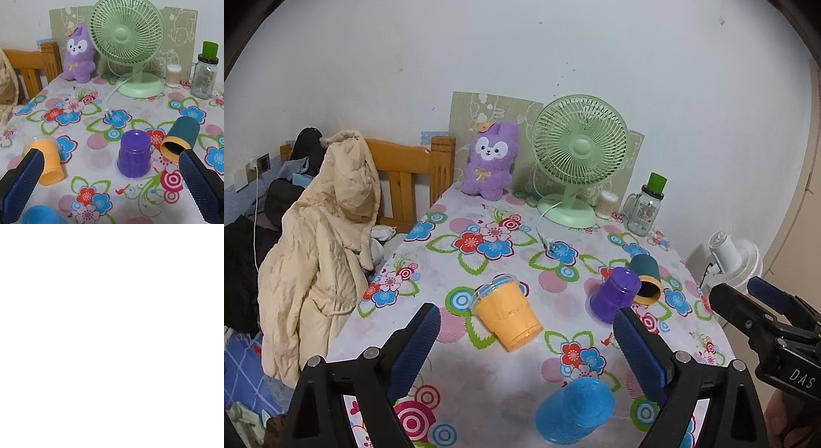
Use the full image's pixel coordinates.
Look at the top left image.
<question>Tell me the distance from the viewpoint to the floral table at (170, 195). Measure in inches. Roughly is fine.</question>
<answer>11 inches</answer>
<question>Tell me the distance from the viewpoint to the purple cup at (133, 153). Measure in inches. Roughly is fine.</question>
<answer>11 inches</answer>
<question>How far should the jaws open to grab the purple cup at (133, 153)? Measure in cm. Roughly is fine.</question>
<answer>6 centimeters</answer>
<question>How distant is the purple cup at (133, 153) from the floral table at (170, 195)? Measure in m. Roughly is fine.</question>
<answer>0.11 meters</answer>
